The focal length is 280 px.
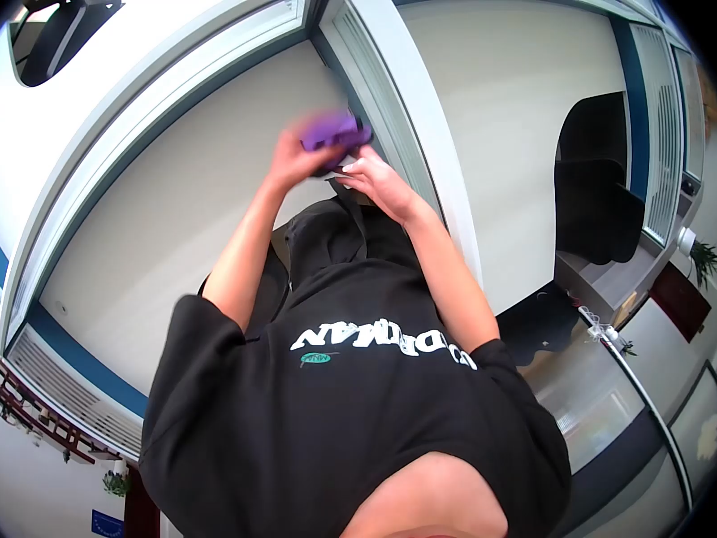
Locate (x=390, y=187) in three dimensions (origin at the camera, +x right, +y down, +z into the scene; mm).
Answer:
(39, -101, 328)

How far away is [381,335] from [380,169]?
0.197 m

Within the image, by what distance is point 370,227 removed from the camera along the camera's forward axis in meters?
0.473

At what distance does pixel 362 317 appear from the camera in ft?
0.946

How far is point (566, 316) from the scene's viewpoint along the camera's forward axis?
1.818m

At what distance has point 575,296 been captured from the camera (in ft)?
5.973

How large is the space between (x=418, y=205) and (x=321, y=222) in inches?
8.52

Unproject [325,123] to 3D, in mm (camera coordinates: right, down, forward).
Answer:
(-45, -208, 352)

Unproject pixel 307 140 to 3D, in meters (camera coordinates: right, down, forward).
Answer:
(-0.070, -0.185, 0.360)

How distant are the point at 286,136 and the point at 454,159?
0.239 meters

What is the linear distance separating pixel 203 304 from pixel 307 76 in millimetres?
548

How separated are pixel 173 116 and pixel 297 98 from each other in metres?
0.297

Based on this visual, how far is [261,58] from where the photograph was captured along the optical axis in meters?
0.462

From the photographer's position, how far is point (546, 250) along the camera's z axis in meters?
1.033

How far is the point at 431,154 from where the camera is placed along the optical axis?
34.0cm

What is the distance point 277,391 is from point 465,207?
35.3 cm

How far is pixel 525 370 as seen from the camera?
1.833 m

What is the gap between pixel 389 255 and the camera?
44.8 centimetres
